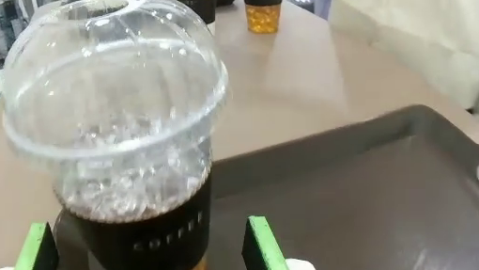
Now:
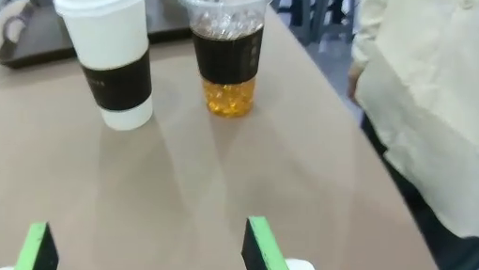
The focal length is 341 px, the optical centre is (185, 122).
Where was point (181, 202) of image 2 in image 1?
[257, 64]
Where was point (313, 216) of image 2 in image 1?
[339, 63]
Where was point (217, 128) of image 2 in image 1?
[261, 37]
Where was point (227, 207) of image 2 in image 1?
[287, 63]
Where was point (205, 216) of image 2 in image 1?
[276, 67]
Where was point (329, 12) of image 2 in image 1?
hidden
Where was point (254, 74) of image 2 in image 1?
[279, 2]
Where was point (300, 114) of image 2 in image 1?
[309, 30]
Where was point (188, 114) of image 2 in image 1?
[238, 34]
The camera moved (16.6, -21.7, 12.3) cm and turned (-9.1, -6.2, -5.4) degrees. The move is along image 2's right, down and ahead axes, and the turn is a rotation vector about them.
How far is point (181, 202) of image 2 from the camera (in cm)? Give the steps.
In image 1: (257, 64)
Lens distortion: small
Corrected for the turn = (257, 64) rotated by (9.1, 6.2, 5.4) degrees = (309, 13)
Disparity in y = 13 − 202 = -189 px
Pixels from centre = 13 − 122 = -109 px
Depth = (focal length × move down − pixels from centre × move ahead) / disparity = (341 × (-21.7) − (-109) × 12.3) / (-189) = (-7399.7 − (-1340.7)) / (-189) = -6059 / (-189) = 32.1 cm
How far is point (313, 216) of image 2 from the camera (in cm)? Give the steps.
In image 1: (339, 63)
Lens distortion: too large to triangulate
Estimated depth ≈ 29.0 cm
